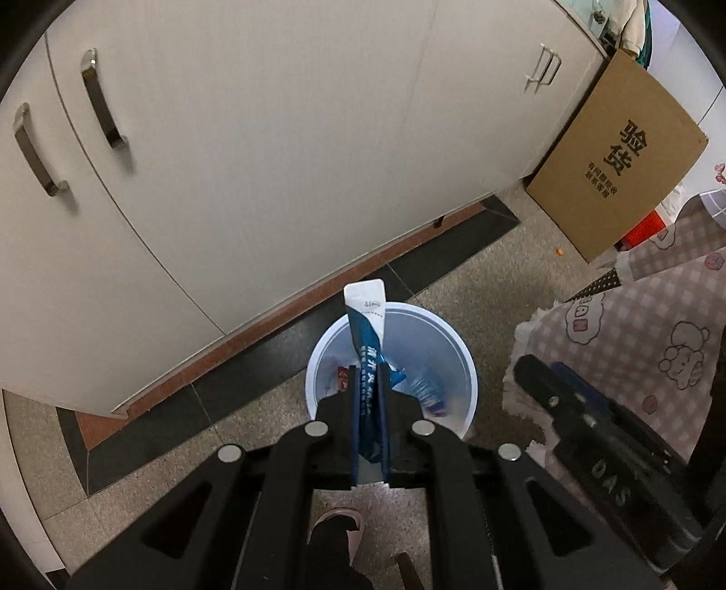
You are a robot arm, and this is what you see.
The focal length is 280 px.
(1) Which is the more distant of the white bin @ (466, 362) and the spot at (377, 533)?
Solution: The spot at (377, 533).
(2) Which is the more distant of the spot at (256, 127) and the blue-and-white packet @ (368, 345)?
Solution: The spot at (256, 127).
(3) Which is the more distant of the spot at (332, 466) and the spot at (461, 261)?
Solution: The spot at (461, 261).
(4) Which is the more distant of the spot at (448, 229) and the spot at (436, 80)?
Solution: The spot at (448, 229).
(5) How much distance separates the camera from the spot at (268, 367)?
Solution: 60 cm.
(6) How long would a straight line from the white bin @ (466, 362) to the blue-and-white packet @ (368, 345) be?
Solution: 31 cm.
(7) What is the distance between the spot at (268, 367) and the spot at (461, 261), measured point to point?
Solution: 61 cm.
